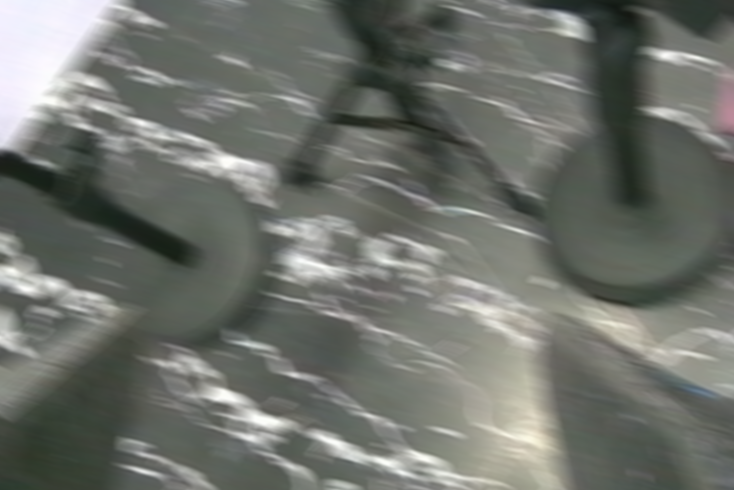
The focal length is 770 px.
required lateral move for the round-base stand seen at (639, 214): right
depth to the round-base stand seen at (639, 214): 42 centimetres
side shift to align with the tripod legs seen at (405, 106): right: 3 centimetres
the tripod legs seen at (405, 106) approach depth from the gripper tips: 27 centimetres
